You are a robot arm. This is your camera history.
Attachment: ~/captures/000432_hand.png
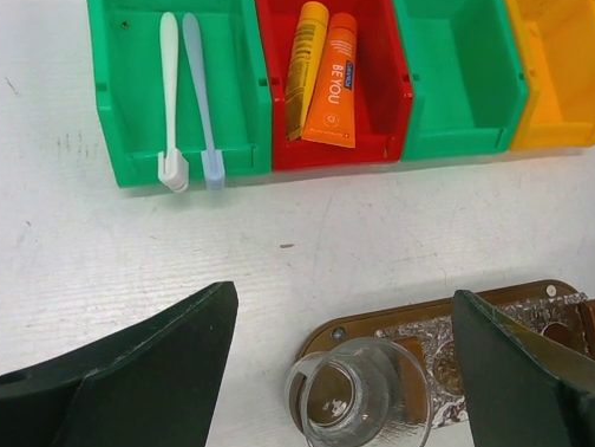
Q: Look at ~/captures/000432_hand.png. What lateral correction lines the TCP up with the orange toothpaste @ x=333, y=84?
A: left: 2.1 cm
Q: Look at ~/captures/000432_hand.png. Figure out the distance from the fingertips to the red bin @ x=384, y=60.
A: 32.0 cm
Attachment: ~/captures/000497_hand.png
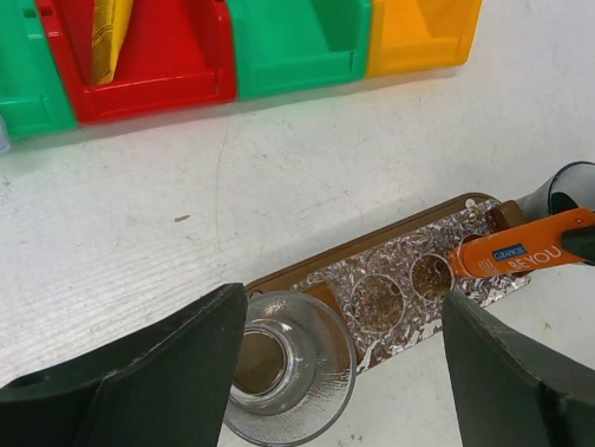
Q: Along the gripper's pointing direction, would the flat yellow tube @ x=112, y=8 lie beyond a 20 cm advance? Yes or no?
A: yes
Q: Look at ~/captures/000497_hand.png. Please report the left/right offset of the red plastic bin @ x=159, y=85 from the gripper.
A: left: 14.7 cm
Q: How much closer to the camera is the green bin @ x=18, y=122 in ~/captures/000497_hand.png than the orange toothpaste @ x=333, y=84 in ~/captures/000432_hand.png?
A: 9.2 cm
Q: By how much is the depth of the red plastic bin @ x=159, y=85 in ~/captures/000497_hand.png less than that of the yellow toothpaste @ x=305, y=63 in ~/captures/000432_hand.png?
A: 6.8 cm
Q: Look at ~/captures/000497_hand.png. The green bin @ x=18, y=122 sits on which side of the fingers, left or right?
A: left
